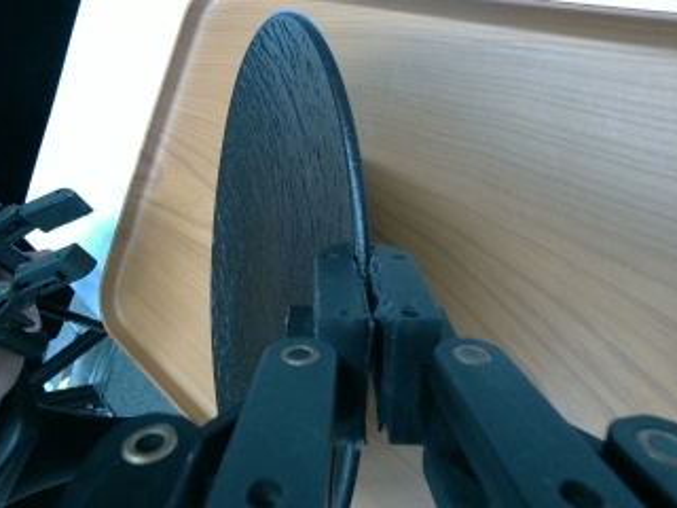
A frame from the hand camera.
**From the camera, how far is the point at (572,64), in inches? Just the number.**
7.2

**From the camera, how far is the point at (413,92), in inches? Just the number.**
8.7

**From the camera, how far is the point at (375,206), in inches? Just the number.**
9.0

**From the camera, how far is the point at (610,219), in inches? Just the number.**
6.8

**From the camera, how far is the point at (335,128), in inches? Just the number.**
5.1

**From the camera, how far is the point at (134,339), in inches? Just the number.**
13.2

